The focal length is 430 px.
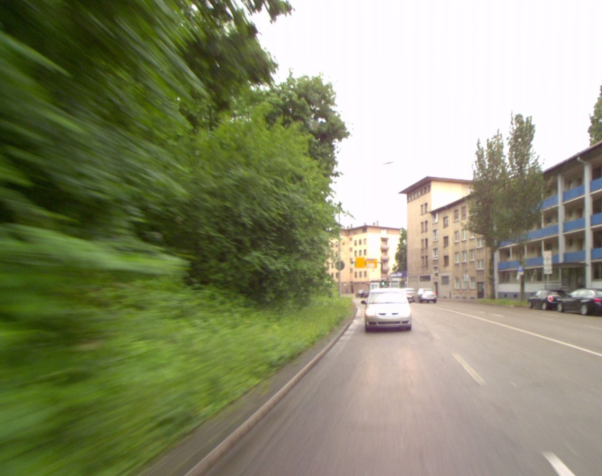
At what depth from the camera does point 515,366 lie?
7.76 metres

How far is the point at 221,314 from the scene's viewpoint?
11.9 meters

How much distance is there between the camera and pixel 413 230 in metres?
70.5

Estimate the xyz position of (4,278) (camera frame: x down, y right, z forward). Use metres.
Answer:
(0.28, -1.73, 3.10)

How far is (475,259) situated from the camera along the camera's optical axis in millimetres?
50016

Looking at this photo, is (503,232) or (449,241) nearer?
(503,232)

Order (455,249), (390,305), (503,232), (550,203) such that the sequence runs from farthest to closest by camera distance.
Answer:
(455,249), (550,203), (503,232), (390,305)

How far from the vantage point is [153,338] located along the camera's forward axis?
7587 mm

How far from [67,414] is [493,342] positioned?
10939mm

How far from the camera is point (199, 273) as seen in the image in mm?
13916

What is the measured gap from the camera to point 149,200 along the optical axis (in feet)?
20.9

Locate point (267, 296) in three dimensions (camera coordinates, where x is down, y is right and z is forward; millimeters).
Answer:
(2038, -974, 15286)

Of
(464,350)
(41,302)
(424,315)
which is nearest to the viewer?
(41,302)

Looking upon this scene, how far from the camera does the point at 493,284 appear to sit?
1470 inches

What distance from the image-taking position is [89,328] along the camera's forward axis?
293 inches

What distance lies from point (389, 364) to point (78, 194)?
6.84m

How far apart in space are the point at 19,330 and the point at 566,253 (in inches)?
1523

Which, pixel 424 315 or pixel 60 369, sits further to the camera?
pixel 424 315

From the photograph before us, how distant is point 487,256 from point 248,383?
4606 centimetres

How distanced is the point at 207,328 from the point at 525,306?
27.1 metres

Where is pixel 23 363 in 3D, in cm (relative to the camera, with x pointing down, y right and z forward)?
(82, -171, 314)

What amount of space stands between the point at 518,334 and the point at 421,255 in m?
55.8

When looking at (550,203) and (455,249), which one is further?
(455,249)
